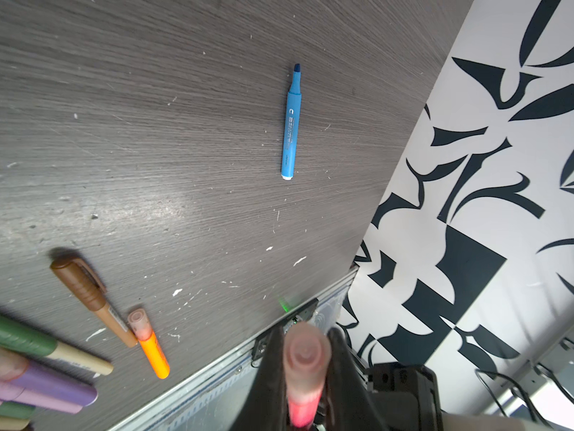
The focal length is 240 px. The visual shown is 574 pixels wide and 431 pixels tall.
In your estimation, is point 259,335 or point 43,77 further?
point 259,335

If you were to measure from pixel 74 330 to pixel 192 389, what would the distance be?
264mm

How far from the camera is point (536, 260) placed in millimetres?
462

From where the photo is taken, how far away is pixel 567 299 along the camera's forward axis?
0.440 meters

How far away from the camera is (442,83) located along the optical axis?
522 millimetres

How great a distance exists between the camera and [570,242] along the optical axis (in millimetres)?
422

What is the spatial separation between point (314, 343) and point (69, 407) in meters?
0.313

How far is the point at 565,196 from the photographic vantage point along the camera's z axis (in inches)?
16.45

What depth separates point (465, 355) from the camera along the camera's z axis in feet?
1.927

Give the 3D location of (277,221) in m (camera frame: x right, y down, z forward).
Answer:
(-0.013, 0.007, 0.353)

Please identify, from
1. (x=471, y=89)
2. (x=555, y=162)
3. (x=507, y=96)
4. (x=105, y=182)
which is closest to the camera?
(x=105, y=182)

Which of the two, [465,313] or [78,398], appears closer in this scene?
[78,398]

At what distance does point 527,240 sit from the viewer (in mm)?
466

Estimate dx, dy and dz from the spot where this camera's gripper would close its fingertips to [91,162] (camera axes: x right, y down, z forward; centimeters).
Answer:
(-14.1, -8.2, 7.7)

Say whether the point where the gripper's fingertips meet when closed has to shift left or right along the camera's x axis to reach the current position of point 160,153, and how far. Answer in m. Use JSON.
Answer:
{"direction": "left", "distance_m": 0.108}

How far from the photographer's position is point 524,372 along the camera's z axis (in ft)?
1.652

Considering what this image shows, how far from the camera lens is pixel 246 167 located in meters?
0.266

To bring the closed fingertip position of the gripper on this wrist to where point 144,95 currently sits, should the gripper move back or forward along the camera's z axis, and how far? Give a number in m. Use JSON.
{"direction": "forward", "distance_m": 0.076}

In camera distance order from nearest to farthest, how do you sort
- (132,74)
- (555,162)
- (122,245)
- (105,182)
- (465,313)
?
(132,74) < (105,182) < (122,245) < (555,162) < (465,313)

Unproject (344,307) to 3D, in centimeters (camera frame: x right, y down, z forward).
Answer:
(20.2, 29.3, 82.6)

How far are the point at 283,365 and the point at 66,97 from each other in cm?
18.5

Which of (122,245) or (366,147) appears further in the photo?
(366,147)

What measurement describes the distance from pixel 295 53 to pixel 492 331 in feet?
2.262

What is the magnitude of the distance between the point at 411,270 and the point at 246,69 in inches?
24.96

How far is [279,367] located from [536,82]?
65.1cm

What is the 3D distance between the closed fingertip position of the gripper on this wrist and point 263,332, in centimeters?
45.8

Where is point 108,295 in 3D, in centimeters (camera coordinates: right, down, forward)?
(-16.3, 6.8, 23.4)
